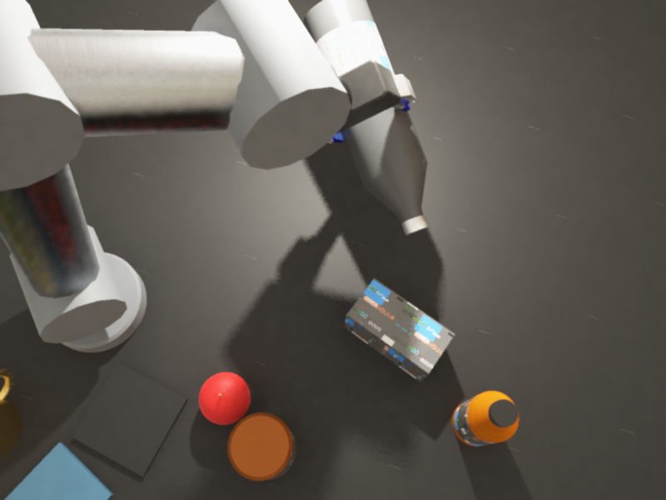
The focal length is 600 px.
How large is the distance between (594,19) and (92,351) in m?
0.98

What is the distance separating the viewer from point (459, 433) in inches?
30.39

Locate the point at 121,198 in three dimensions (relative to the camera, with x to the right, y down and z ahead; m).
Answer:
(-0.320, -0.078, 0.901)

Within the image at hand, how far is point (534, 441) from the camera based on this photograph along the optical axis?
78.8cm

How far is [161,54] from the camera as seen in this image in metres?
0.45

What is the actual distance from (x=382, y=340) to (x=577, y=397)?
11.26 inches

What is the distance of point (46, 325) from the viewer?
684mm

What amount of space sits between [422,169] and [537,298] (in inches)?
10.69

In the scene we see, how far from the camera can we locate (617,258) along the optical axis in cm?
88.2

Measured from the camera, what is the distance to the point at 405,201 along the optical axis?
751 millimetres

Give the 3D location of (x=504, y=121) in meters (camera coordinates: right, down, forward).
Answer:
(0.278, -0.208, 0.962)

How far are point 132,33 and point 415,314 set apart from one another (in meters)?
0.48

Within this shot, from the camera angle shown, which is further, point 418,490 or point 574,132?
point 574,132

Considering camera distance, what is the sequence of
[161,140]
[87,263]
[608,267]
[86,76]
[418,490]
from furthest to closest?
[161,140], [608,267], [418,490], [87,263], [86,76]

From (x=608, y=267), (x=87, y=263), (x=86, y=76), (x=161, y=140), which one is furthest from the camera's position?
(x=161, y=140)

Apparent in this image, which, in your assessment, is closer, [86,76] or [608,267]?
[86,76]

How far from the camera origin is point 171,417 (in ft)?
2.57

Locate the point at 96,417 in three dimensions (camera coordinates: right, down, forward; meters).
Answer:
(-0.311, 0.219, 0.782)

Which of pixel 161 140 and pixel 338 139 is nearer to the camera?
pixel 338 139

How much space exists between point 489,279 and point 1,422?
0.67m

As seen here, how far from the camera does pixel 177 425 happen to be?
787 mm

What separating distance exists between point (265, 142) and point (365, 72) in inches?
7.11

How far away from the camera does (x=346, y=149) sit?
0.94 meters
